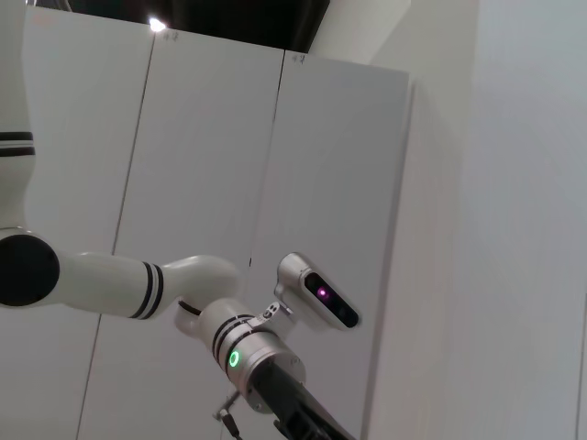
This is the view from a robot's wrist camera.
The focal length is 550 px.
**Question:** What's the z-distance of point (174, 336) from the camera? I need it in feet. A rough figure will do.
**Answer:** 5 ft

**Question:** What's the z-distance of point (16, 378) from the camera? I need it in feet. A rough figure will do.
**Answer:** 5 ft

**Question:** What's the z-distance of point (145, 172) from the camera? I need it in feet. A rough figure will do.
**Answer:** 5 ft

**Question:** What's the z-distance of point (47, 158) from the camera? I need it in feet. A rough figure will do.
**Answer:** 5 ft

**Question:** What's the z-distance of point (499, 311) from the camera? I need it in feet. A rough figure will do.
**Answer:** 3 ft

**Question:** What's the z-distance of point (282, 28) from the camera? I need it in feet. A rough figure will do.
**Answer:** 13 ft

